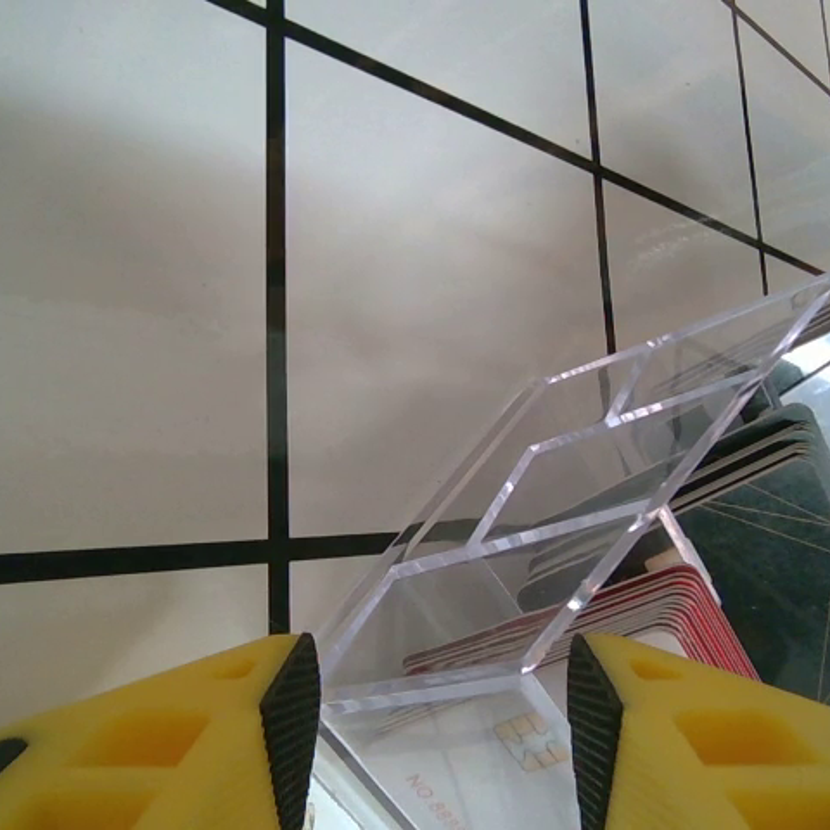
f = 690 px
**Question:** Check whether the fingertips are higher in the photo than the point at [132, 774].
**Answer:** yes

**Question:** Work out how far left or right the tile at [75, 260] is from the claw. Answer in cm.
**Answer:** left by 5.5 centimeters

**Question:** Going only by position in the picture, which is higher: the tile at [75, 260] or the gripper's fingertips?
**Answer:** the tile at [75, 260]

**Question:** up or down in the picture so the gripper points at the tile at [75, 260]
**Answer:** up

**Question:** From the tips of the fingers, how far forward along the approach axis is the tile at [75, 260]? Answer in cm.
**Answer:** roughly 3.4 centimeters

